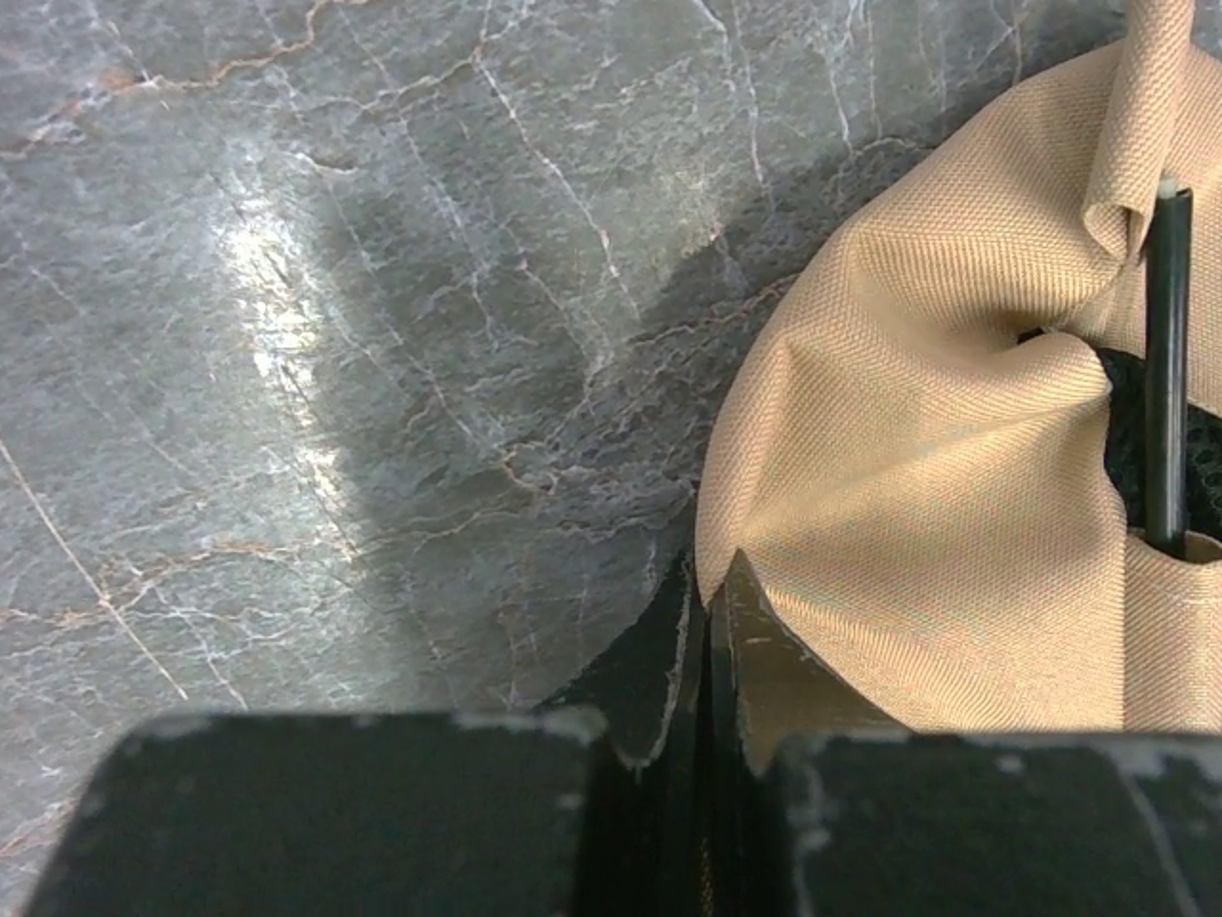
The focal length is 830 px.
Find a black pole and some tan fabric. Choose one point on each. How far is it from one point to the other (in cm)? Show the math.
Black pole: pixel (1169, 218), depth ≈ 12.5 cm
Tan fabric: pixel (905, 488), depth ≈ 13.5 cm
Difference in the image plane ≈ 5.7 cm
Depth difference = 13.5 − 12.5 = 1.0 cm
Distance = √(difference in the image plane² + depth difference²) = √(5.7² + 1.0²) = 5.8 cm
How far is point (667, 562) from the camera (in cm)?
15.1
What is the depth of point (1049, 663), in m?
0.134
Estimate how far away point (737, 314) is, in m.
0.134
